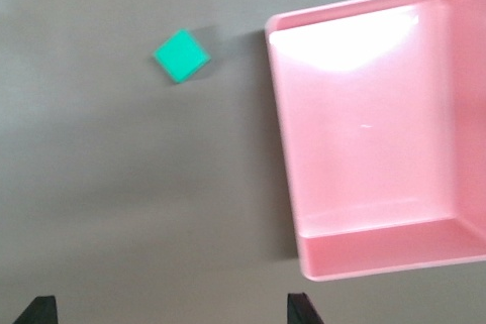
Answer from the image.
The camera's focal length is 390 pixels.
the green cube seen at x=181, y=55 how wide
A) 5.2 cm B) 3.3 cm
A)
What depth does the camera see the green cube seen at x=181, y=55 at?
A) 48.1 cm B) 27.8 cm
A)
Checking: how far is the pink tray seen at x=394, y=89 from my camera right now?
A) 80.7 cm B) 127.5 cm C) 51.1 cm D) 201.3 cm
C)
